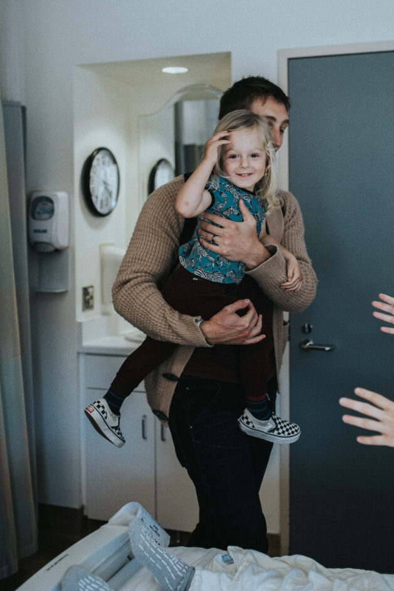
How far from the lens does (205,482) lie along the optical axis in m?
1.47

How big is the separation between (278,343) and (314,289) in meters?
0.20

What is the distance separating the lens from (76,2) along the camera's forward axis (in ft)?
8.55

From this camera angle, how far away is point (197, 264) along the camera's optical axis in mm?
1545

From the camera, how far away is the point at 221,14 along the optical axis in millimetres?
2422

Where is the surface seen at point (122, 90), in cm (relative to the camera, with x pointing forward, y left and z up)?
(300, 39, 107)

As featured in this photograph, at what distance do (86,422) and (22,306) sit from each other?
0.66 metres

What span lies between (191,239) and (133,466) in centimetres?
145

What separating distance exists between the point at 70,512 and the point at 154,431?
60 cm

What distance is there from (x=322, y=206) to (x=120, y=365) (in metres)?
1.15

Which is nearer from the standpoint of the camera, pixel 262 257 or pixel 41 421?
pixel 262 257

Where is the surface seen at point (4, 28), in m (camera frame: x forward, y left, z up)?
(2.35, 0.79, 1.09)

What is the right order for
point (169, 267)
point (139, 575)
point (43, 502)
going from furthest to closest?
point (43, 502), point (169, 267), point (139, 575)

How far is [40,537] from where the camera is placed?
8.80 ft

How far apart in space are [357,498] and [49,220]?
181 centimetres

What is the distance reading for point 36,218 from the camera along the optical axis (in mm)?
2631

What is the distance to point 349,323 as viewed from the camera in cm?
239

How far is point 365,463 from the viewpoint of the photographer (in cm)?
241

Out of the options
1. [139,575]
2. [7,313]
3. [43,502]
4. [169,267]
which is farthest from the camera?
[43,502]

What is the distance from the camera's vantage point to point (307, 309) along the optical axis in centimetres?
242

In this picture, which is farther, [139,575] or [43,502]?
[43,502]

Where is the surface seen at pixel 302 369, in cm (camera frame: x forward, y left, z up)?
(245, -45, -32)

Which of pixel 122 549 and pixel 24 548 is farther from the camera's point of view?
pixel 24 548
